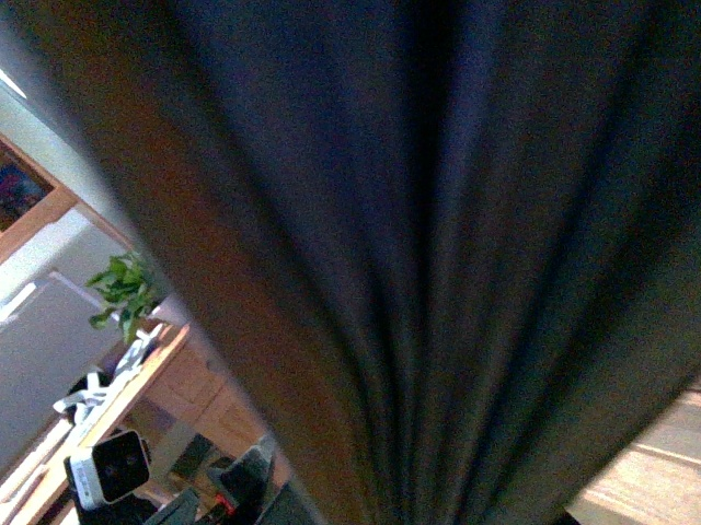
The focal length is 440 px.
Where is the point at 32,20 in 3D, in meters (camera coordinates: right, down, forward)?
(-0.040, -0.031, 0.054)

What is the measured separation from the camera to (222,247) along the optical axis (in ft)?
0.211

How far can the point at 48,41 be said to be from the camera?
5.5 cm

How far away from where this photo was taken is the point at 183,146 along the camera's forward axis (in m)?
0.061

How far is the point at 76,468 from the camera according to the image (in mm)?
263

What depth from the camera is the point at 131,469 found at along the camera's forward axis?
0.267 metres

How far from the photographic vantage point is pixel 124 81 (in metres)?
0.057

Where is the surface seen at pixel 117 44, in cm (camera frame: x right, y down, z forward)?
(-3.0, -2.9, 5.6)

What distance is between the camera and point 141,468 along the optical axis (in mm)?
270

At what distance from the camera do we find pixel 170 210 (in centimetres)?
6.1

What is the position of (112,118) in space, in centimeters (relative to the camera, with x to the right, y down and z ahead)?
(-3.2, -2.0, 5.8)

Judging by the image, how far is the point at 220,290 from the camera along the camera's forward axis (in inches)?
2.56
